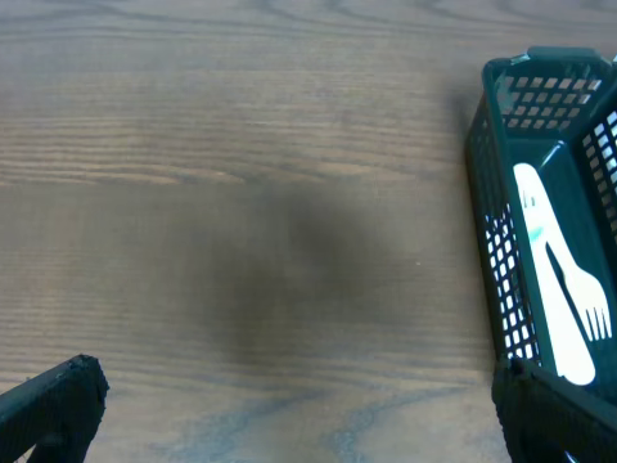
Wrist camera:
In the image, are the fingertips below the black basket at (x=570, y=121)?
Yes.

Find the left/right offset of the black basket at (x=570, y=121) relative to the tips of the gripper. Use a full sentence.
In the left-right direction, the black basket at (x=570, y=121) is displaced from the claw by 9.8 in to the right.

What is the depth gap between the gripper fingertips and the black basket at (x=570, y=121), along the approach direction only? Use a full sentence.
Looking down the gripper's axis, the fingertips are behind the black basket at (x=570, y=121) by 12.3 in.

